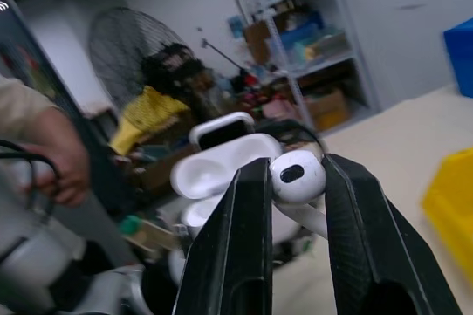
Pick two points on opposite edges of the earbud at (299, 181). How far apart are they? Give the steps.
Actual size ~ 1.6 cm
Edge pixels: (294, 151), (303, 203)
Size in pixels = sqrt((303 - 294)**2 + (203 - 151)**2) = 53 px
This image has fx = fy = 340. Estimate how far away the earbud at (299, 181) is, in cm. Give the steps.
Depth = focal length * actual size / size in pixels = 340 * 1.6 / 53 = 10.3 cm
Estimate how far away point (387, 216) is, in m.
0.07
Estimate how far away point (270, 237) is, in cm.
6.5
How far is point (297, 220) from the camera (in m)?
0.11
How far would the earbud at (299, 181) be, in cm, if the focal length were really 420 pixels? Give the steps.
Depth = focal length * actual size / size in pixels = 420 * 1.6 / 53 = 12.7 cm
